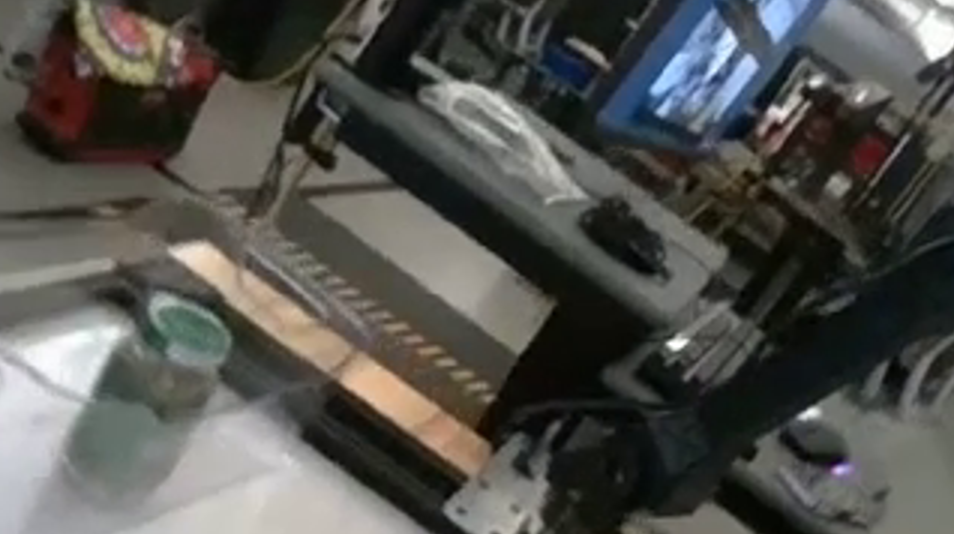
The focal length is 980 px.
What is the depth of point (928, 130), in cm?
464.6
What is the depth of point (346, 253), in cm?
345.4
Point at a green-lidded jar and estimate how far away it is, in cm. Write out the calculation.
Pixel: (157, 382)
Opposite edges: (99, 495), (197, 306)
Span in pixels = √((197 − 99)² + (495 − 306)²) = 213 px
True span ≈ 11.0 cm
Depth = focal length × true span / span in pixels = 980 × 11.0 / 213 = 50.6 cm
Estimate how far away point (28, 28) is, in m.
2.881
